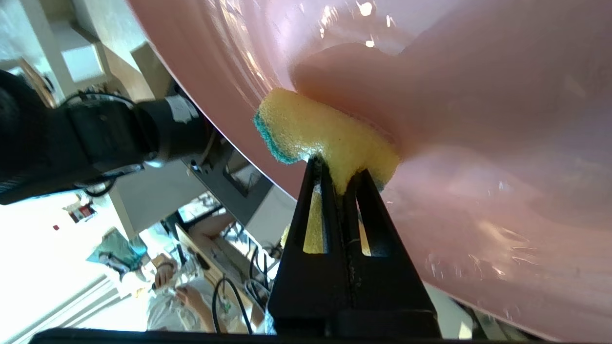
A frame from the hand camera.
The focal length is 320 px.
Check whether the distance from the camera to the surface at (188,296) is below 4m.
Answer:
Yep.
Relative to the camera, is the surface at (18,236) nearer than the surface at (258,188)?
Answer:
Nope.
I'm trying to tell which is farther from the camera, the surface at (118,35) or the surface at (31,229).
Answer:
The surface at (31,229).
